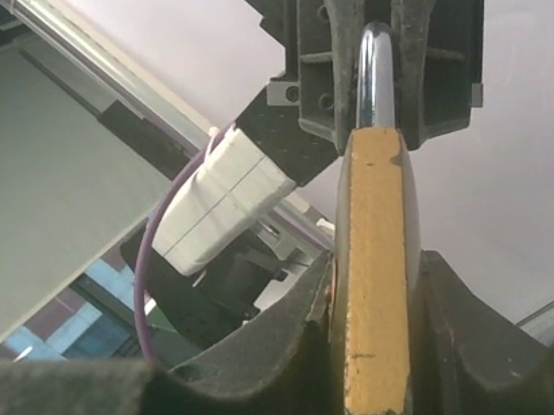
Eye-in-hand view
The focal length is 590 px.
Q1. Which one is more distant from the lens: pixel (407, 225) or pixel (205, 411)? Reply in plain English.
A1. Pixel (407, 225) is the farther one.

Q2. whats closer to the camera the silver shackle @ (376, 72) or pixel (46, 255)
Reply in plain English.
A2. Pretty sure it's the silver shackle @ (376, 72).

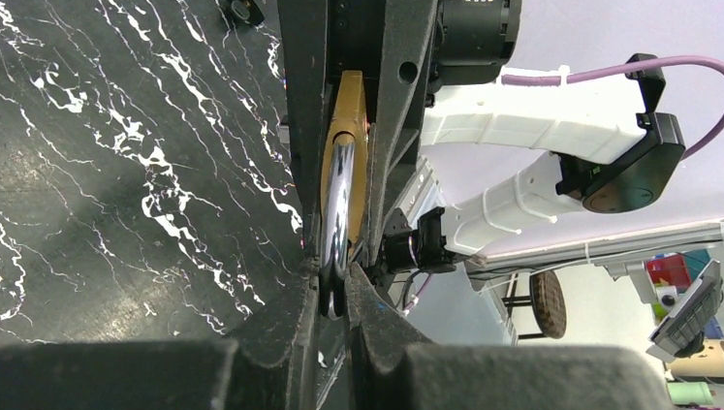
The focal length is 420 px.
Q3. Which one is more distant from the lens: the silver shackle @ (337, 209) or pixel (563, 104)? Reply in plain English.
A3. Pixel (563, 104) is the farther one.

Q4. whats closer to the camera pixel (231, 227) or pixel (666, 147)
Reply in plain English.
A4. Pretty sure it's pixel (666, 147).

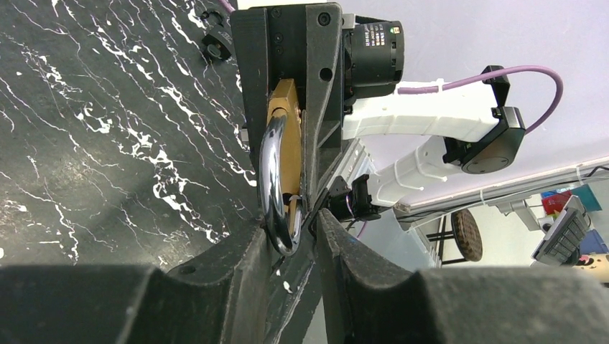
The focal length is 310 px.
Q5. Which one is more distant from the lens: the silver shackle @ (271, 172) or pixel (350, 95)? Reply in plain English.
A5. Pixel (350, 95) is the farther one.

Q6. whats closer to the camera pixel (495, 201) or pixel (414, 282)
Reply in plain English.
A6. Pretty sure it's pixel (414, 282).

